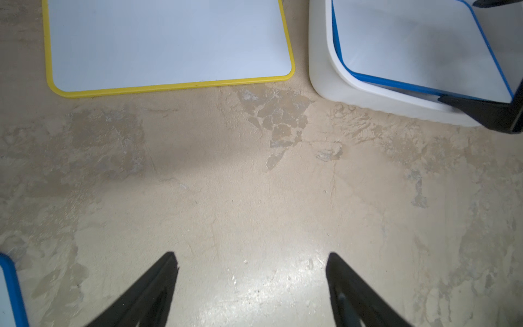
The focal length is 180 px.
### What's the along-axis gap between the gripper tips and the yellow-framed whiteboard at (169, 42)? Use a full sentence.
Projected onto the approach axis, the distance from the fingertips to the yellow-framed whiteboard at (169, 42) comes to 21.3 centimeters.

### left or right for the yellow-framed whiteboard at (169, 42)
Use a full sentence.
Relative to the end effector, the yellow-framed whiteboard at (169, 42) falls on the left.

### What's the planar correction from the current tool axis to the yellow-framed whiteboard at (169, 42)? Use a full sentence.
The alignment correction needed for the yellow-framed whiteboard at (169, 42) in the gripper's frame is 10.9 centimeters to the left and 10.6 centimeters up.

